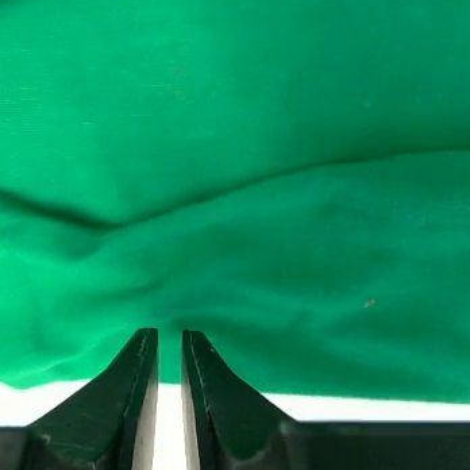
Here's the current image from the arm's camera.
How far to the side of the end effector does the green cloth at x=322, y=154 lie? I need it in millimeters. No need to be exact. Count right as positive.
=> 35
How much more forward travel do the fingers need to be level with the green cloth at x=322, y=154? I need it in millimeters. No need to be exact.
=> 16
